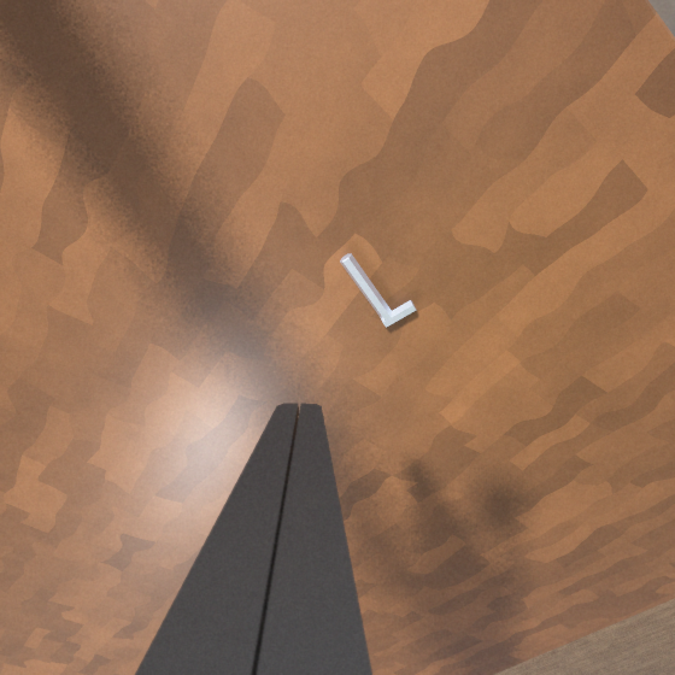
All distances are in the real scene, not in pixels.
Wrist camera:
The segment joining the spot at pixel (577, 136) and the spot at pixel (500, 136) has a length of 4.1 centimeters.
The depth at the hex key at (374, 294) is 25.1 centimeters.
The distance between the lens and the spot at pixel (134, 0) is 18.0 centimeters.
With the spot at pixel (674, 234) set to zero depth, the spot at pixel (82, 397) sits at 6.6 centimeters.
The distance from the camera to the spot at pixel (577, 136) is 21.0 centimeters.
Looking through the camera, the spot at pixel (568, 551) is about 42.1 centimeters away.
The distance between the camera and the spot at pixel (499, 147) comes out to 21.3 centimeters.
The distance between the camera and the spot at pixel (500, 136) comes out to 21.0 centimeters.
